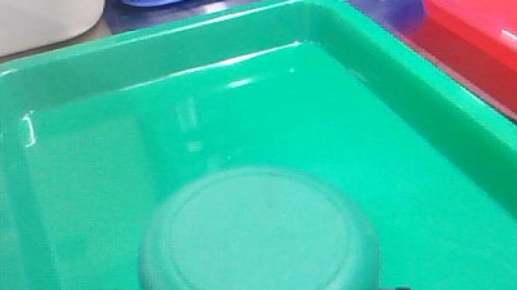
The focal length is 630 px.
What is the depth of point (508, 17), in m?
0.483
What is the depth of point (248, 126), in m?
0.393
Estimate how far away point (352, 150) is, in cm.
36.8
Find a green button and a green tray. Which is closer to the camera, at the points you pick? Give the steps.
Green button: pixel (259, 259), depth: about 9.0 cm
Green tray: pixel (468, 143), depth: about 34.0 cm
Compare the depths: 9.0 < 34.0
Answer: green button
